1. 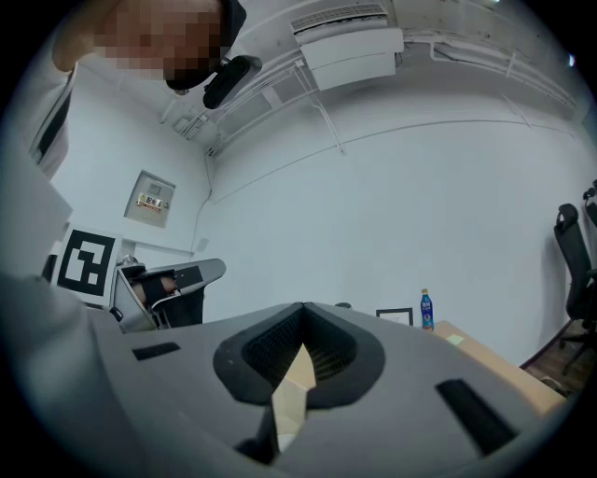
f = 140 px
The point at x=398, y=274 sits 0.7 meters from the camera.
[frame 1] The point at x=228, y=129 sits 1.7 meters from the camera.
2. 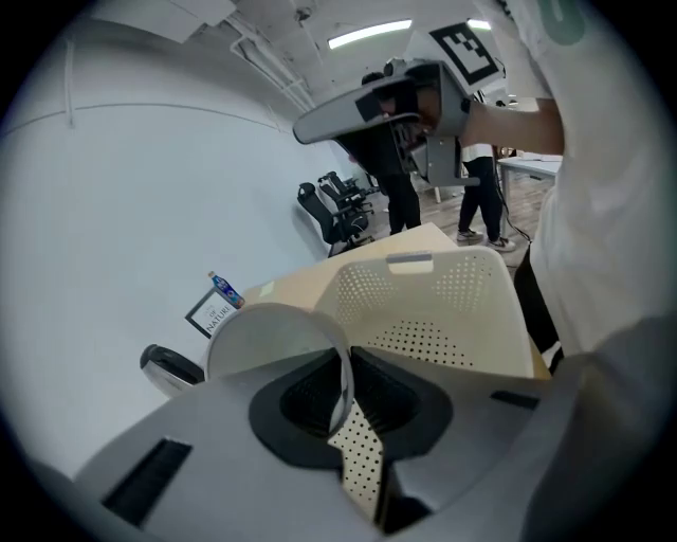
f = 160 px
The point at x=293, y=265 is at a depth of 1.4 meters.
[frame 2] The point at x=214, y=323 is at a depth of 0.5 meters.
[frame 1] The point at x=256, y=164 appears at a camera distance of 1.4 meters.
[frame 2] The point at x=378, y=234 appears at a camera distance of 2.3 meters.
